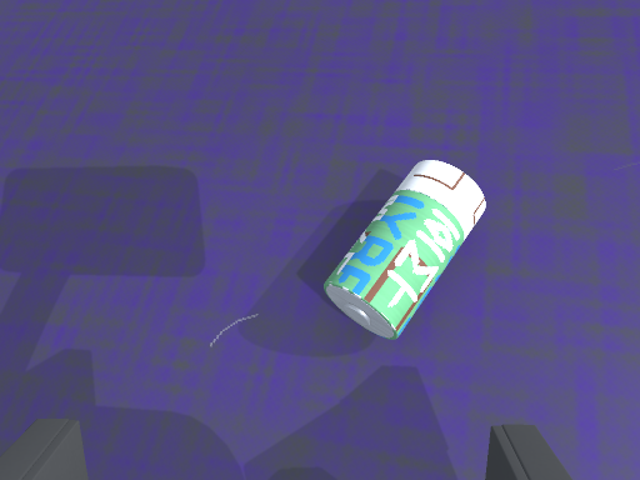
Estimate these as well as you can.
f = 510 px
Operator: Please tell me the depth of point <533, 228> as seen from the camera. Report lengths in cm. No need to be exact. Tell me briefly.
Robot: From the lens, point <533, 228> is about 17 cm away.
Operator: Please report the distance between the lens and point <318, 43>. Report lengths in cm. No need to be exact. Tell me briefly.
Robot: From where the picture was taken, point <318, 43> is about 23 cm away.
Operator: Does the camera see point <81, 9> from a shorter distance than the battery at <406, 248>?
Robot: no
